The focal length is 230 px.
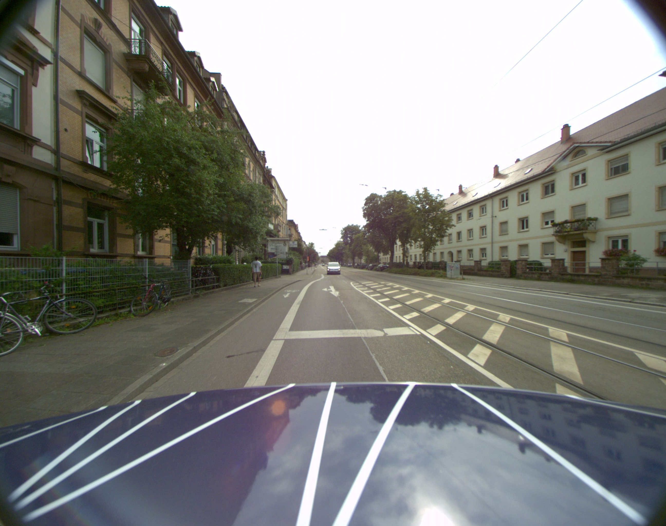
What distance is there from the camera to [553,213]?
22.5 metres

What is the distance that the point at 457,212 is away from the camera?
1499 inches

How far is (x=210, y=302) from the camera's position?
913 centimetres

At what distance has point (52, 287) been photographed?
4757 mm

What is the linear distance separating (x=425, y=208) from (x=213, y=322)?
2611 cm

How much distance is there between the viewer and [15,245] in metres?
7.46

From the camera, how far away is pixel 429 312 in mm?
7719

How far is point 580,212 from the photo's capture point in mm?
20312

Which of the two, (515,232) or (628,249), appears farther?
(515,232)

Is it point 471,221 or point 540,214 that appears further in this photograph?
point 471,221

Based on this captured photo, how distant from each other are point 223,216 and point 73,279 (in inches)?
241

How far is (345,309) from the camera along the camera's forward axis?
8212mm

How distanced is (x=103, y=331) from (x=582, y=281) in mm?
22723

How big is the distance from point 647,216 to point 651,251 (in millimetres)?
2378

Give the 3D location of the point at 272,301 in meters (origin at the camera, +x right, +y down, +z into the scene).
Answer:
(-2.62, 1.53, 9.88)

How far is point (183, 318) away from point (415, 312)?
7088mm

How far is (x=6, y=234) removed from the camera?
23.7 feet

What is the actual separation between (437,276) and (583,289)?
1123cm

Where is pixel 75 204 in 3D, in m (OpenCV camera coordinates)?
(-10.24, -2.41, 9.27)

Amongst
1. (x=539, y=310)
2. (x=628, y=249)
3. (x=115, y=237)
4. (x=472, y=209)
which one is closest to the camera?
(x=539, y=310)

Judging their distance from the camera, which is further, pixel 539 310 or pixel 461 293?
pixel 461 293

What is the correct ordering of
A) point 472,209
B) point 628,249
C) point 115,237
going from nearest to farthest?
point 115,237 → point 628,249 → point 472,209

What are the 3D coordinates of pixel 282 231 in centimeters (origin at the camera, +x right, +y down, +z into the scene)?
(-1351, -902, 6139)
